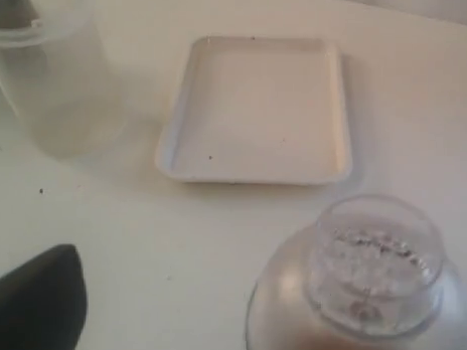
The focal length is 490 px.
gripper has to go right for the tray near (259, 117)?
1. Yes
2. No
2
How far in front of the end effector tip, along its axis, is the tray?
1. 40 centimeters
2. 29 centimeters
3. 57 centimeters
1
